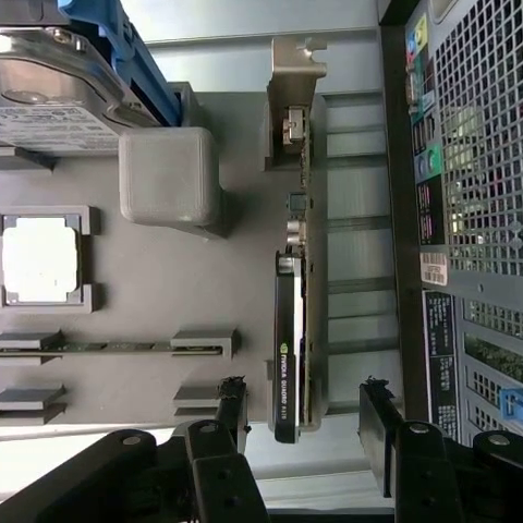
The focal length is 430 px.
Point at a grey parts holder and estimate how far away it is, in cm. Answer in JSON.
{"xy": [168, 166], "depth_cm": 13.0}
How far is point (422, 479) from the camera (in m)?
0.080
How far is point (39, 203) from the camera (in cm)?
26.6
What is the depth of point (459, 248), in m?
0.209
